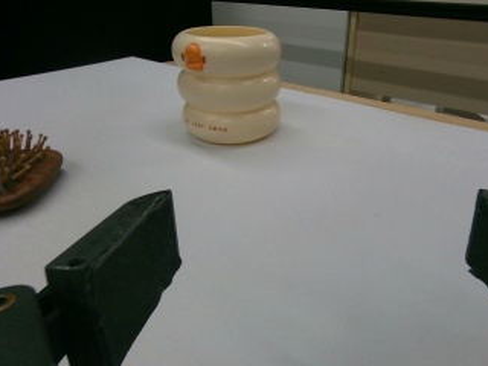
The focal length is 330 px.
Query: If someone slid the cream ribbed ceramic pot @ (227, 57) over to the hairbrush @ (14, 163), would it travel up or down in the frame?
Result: Down
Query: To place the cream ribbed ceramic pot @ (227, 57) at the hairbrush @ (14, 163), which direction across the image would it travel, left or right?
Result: Left
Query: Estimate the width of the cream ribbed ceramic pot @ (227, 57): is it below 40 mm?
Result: No
